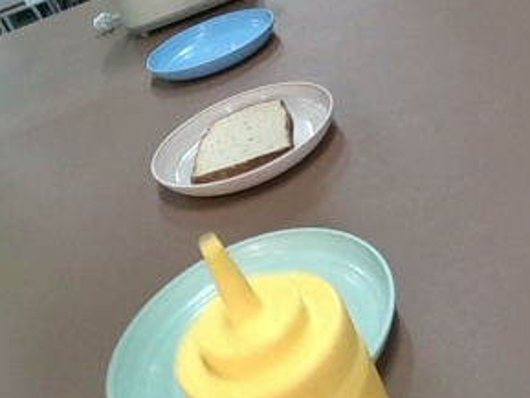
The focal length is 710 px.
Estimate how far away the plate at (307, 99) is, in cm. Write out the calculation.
Physical size: about 19.6 cm
Edges: (156, 178), (333, 102)
Size in the image = sqrt((333 - 156)^2 + (178 - 102)^2) = 193 px
Depth = focal length * physical size / size in the image = 710 * 19.6 / 193 = 72.1 cm
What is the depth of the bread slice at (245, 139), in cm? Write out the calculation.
Physical size: about 11.2 cm
Edges: (192, 166), (291, 117)
Size in the image = sqrt((291 - 192)^2 + (166 - 117)^2) = 110 px
Depth = focal length * physical size / size in the image = 710 * 11.2 / 110 = 72.3 cm
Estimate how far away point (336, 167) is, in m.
0.656
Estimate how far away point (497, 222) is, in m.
0.517
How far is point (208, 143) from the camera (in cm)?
74.8
